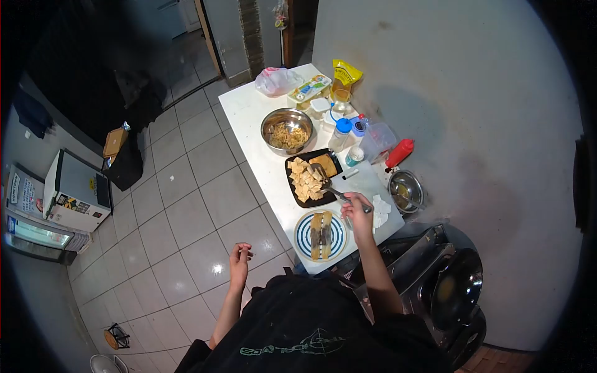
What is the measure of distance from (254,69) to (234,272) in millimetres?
1892

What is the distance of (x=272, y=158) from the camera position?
0.789 m

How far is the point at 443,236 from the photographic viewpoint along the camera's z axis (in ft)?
2.124

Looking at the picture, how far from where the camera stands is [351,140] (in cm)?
84.4

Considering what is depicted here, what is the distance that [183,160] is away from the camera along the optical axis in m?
1.559

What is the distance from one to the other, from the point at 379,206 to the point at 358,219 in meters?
0.271

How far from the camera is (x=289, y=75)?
88.1cm

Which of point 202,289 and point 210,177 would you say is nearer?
point 202,289

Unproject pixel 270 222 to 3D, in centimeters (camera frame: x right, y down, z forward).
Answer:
(-19.2, 29.1, 144.5)

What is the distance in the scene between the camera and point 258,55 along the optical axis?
1514 mm

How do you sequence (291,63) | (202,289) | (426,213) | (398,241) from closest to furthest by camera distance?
1. (426,213)
2. (398,241)
3. (202,289)
4. (291,63)

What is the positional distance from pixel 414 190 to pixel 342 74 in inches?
24.10

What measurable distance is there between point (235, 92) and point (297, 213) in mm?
688

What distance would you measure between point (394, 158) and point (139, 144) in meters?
2.380

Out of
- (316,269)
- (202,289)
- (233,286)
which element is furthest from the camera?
(202,289)

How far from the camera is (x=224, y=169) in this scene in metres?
1.552

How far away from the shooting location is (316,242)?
686mm

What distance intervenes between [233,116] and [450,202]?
105.8 centimetres

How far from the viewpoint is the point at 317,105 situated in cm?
82.2

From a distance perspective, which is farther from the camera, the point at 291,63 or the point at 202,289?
the point at 291,63

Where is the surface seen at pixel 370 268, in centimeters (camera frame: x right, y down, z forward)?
(17.4, 19.8, 39.3)

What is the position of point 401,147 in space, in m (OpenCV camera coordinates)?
(0.419, -0.145, 0.669)

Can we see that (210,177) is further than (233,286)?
Yes
